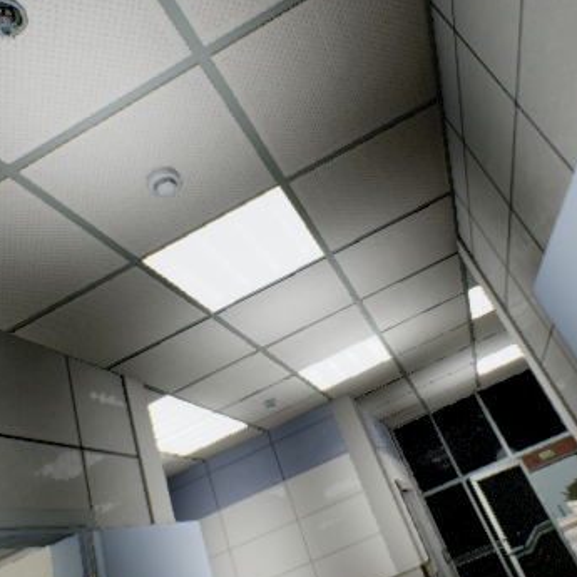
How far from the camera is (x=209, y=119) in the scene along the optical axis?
2509 millimetres

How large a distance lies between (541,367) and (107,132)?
328 cm

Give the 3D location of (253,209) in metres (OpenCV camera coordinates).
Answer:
(-0.21, -0.47, 3.20)

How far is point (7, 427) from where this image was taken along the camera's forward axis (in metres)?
3.05

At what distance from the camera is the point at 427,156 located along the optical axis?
3.35 m

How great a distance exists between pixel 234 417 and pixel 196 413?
719 mm

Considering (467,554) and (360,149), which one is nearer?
(360,149)

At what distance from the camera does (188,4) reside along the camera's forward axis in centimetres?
201

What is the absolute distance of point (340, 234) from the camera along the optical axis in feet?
12.4

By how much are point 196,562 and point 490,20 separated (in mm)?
3773

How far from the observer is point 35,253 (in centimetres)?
286

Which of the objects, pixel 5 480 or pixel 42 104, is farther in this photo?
pixel 5 480

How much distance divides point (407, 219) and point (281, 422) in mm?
4171

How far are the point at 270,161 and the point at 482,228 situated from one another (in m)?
1.57

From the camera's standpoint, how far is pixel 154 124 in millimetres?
2423

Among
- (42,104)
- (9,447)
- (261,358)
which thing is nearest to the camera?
(42,104)

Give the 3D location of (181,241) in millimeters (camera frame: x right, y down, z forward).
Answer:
(-646, -285, 3214)

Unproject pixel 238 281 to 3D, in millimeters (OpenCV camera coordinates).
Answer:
(-360, -51, 3830)

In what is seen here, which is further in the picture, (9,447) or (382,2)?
(9,447)

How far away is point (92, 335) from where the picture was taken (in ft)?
12.3

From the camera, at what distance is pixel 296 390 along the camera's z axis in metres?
6.35

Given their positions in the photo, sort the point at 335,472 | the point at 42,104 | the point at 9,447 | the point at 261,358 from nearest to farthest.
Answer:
1. the point at 42,104
2. the point at 9,447
3. the point at 261,358
4. the point at 335,472

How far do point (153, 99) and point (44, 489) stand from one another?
228 centimetres
